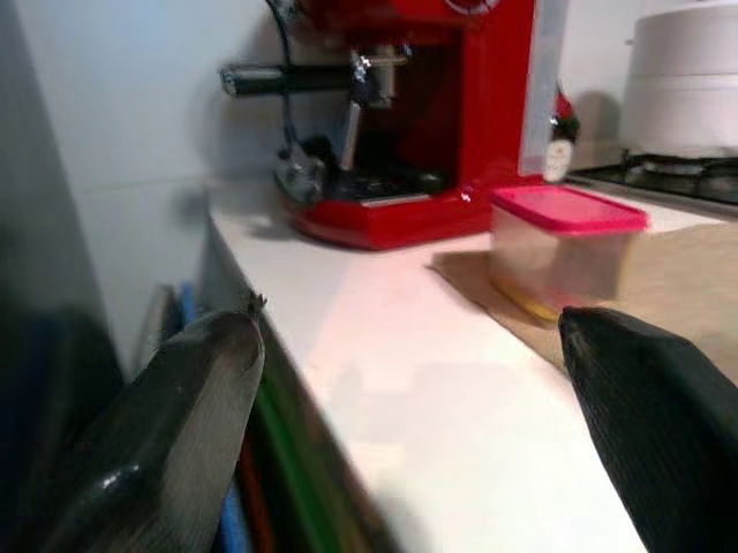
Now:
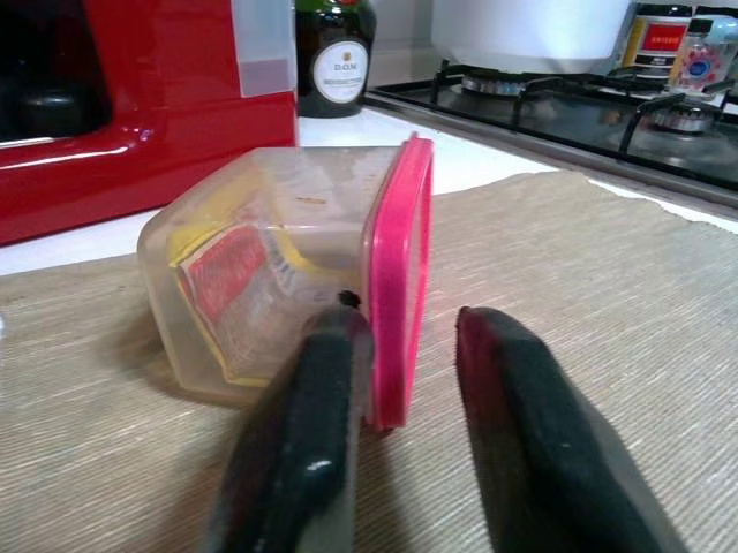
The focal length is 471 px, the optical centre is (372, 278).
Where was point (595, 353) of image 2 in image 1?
out of view
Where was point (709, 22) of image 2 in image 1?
out of view
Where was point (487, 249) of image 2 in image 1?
[684, 259]
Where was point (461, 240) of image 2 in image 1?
[665, 255]
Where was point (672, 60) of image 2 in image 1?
out of view
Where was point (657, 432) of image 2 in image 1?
out of view
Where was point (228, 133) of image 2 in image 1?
hidden
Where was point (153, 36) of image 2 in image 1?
[486, 143]
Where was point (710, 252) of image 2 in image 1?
out of view
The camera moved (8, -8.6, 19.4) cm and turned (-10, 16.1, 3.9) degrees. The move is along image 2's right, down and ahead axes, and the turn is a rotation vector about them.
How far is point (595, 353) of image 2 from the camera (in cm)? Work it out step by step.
Match in image 1: out of view, so can't triangulate
Estimated depth: about 17.3 cm
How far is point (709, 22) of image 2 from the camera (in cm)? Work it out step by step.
Match in image 1: out of view, so can't triangulate
Estimated depth: about 59.8 cm
